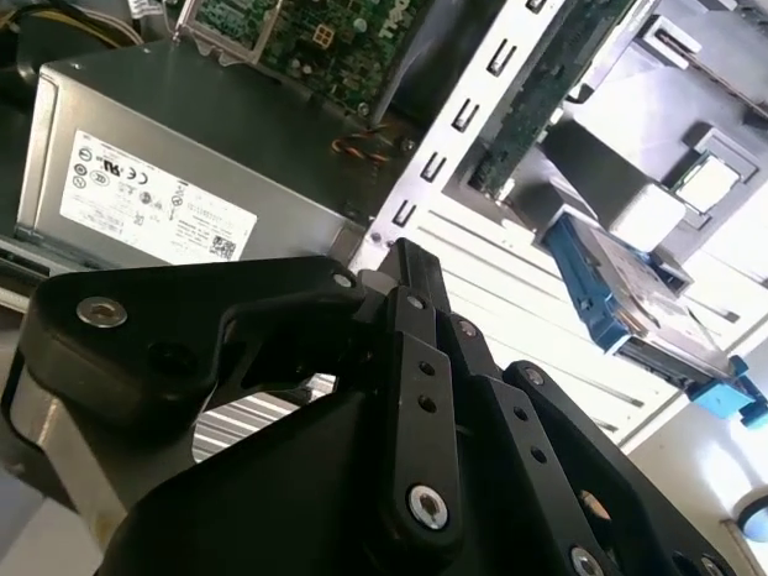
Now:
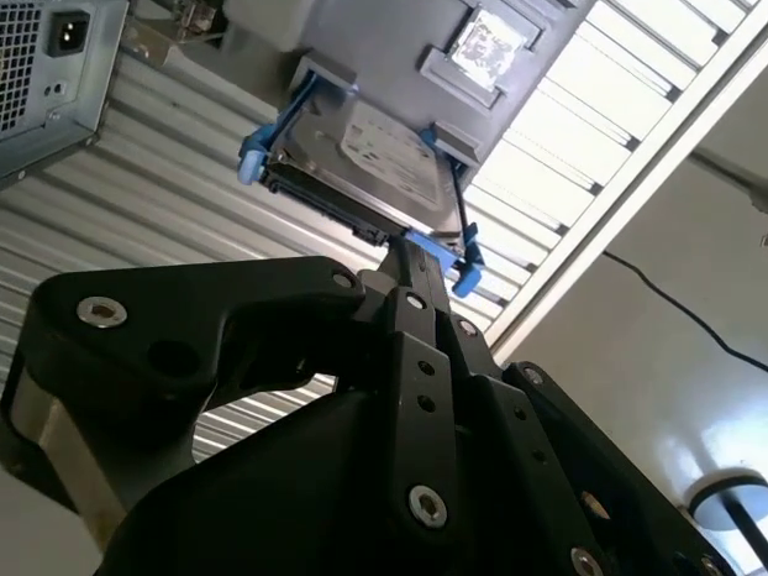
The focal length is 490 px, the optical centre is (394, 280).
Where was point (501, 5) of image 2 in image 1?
[727, 151]
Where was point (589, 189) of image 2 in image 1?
[761, 283]
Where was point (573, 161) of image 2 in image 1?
[755, 264]
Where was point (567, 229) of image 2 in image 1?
[738, 318]
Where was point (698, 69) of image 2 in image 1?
out of view
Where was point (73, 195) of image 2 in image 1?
hidden
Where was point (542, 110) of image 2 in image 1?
[736, 225]
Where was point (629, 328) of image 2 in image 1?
hidden
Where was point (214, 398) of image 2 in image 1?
on the gripper
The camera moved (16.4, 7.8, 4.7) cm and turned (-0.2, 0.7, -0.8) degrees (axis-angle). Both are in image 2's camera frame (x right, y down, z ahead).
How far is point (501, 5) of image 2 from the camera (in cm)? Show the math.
Same point in image 1: (727, 151)
Lens distortion: small
With the camera's turn undone = (727, 151) rotated by (0.2, -0.7, 0.8) degrees = (720, 155)
Disparity in x = 720 - 501 = 219 px
Pixels from centre = 720 - 394 = 326 px
Depth = (focal length * move right - pixels from centre * move ahead) / disparity = (490 * 16.4 - 326 * 4.7) / 219 = (8036 - 1532.2) / 219 = 6503.8 / 219 = 29.7 cm
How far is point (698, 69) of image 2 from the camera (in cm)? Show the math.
Same point in image 1: out of view, so can't triangulate
Depth by eye ~ 32.6 cm
